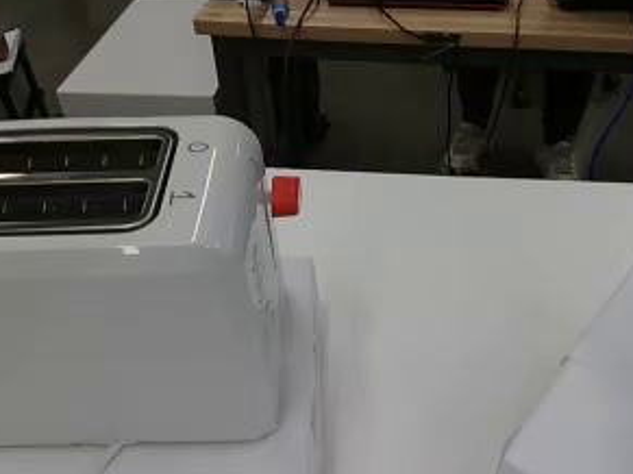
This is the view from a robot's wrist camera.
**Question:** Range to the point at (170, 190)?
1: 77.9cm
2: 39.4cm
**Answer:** 2: 39.4cm

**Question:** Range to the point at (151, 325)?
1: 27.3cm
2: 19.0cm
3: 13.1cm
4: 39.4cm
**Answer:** 4: 39.4cm

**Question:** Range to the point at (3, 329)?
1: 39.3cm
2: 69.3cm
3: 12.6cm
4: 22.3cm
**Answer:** 1: 39.3cm

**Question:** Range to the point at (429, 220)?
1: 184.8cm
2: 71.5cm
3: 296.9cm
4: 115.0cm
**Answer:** 2: 71.5cm

